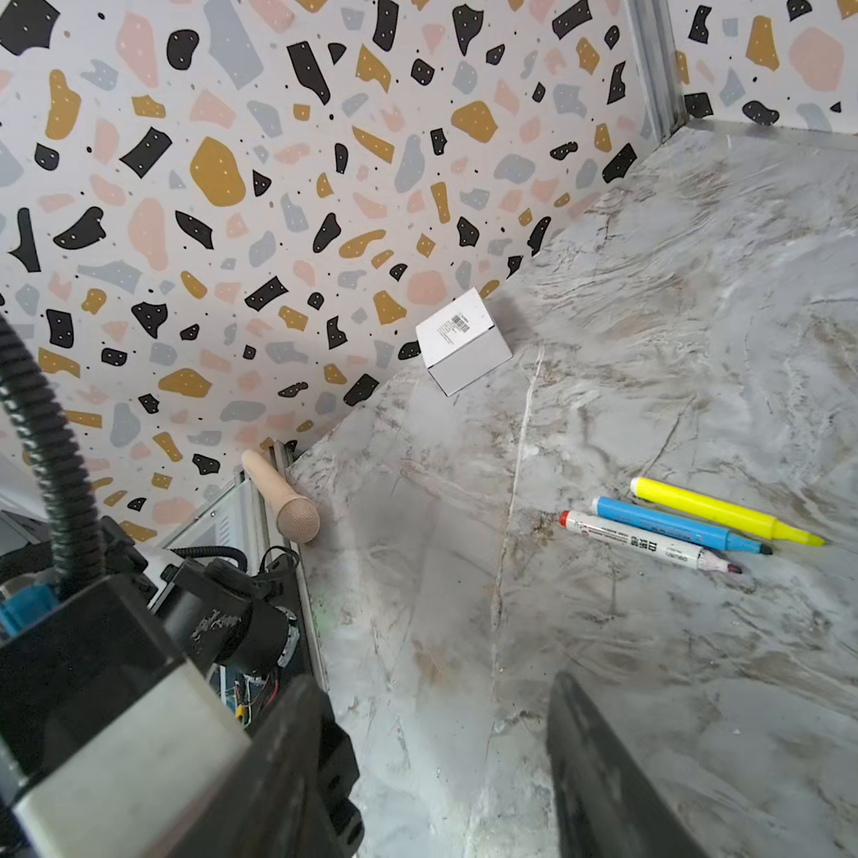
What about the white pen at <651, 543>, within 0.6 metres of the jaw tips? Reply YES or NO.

YES

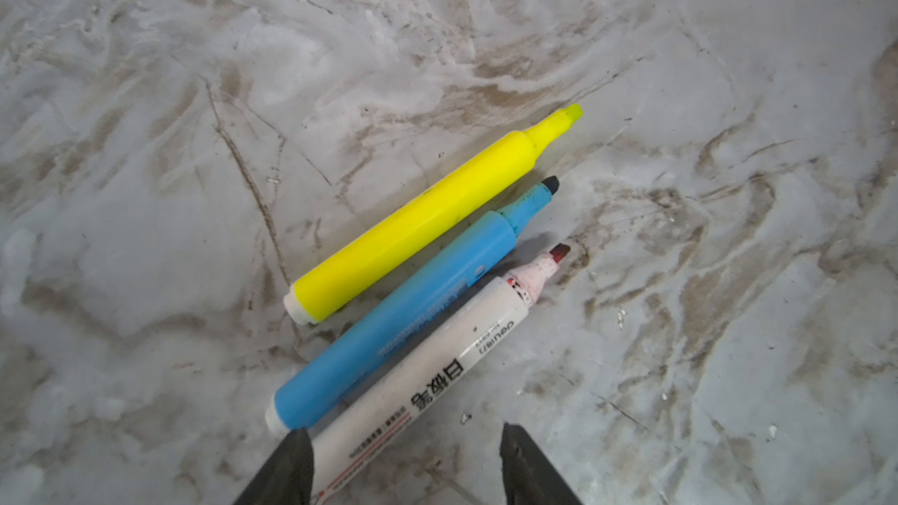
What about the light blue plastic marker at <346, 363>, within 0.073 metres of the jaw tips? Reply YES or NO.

YES

